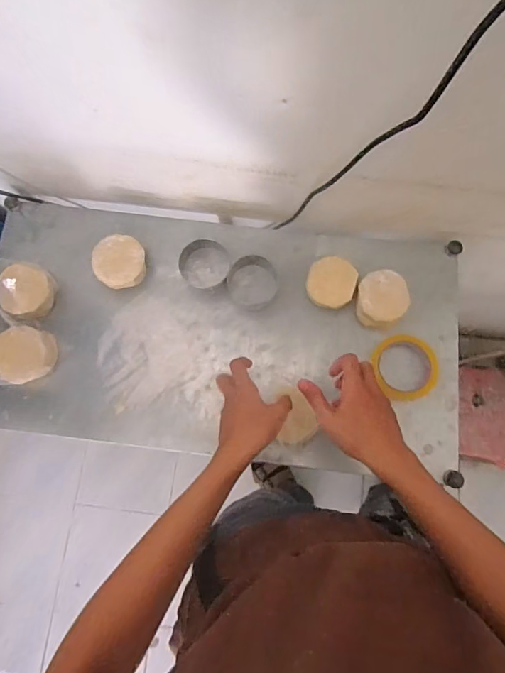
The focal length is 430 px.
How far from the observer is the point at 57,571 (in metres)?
1.39

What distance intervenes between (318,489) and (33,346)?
0.94 m

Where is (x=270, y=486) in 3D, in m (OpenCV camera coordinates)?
(0.056, 0.451, 1.343)

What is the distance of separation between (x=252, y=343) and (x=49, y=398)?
1.108 feet

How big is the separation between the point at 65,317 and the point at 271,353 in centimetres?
35.3

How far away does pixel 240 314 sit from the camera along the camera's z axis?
0.72m

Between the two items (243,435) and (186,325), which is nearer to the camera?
(243,435)

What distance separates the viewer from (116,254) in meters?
0.70

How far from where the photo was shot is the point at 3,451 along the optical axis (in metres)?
1.40

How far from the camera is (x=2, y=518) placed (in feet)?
4.49

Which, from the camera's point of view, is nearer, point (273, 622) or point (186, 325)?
point (273, 622)

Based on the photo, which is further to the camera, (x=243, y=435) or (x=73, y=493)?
(x=73, y=493)

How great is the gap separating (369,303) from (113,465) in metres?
1.13

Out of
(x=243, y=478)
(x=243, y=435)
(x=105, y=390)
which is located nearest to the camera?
(x=243, y=435)

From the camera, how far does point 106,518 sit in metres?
1.45

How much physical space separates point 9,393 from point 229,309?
37.3 centimetres

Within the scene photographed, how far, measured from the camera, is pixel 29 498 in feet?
4.52

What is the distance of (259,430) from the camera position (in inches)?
20.40

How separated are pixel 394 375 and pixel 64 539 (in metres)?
1.23

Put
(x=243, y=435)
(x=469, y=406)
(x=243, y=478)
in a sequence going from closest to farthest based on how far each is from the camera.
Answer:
(x=243, y=435) < (x=469, y=406) < (x=243, y=478)

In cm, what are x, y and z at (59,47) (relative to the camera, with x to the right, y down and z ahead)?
(-21.3, -31.9, 45.1)

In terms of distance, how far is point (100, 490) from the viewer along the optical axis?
4.763 ft

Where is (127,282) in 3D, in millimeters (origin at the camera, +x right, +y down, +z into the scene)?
(-206, -91, 705)
